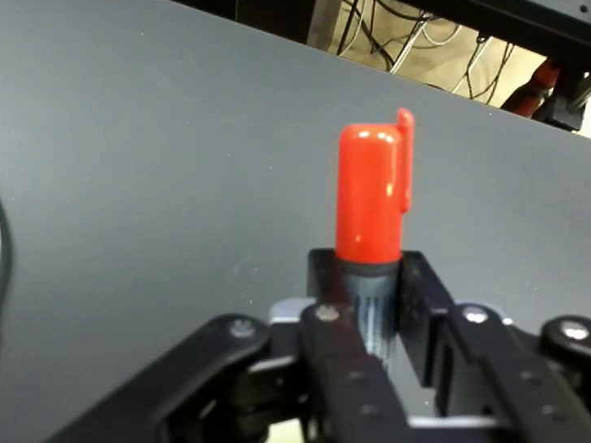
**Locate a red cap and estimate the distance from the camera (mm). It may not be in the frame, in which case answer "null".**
<371, 195>, 160 mm

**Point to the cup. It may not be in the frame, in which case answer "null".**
null

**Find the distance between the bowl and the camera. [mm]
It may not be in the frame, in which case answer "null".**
null

